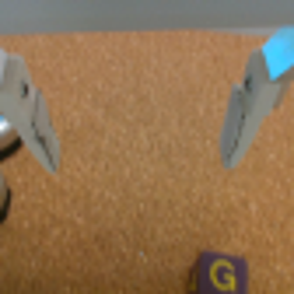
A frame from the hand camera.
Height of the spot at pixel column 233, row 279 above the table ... 0.036 metres.
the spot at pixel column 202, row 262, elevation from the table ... 0.036 metres.
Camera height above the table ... 0.296 metres.
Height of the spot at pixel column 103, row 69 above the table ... 0.000 metres.
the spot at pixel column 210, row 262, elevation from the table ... 0.036 metres.
